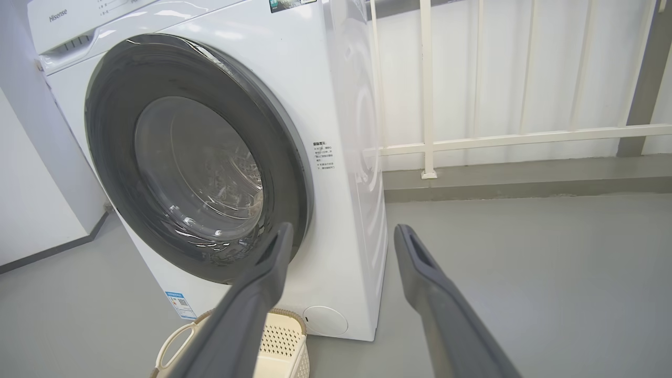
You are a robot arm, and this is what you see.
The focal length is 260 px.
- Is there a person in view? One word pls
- No
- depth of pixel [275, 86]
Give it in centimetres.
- It's roughly 37.6 centimeters from the lens.
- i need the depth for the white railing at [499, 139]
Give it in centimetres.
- Close to 107.2 centimeters.
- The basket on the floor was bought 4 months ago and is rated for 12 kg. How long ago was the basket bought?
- The basket was bought 4 months ago.
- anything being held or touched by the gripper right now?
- nothing, jaws are open and empty
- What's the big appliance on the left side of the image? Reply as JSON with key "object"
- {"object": "washing machine"}
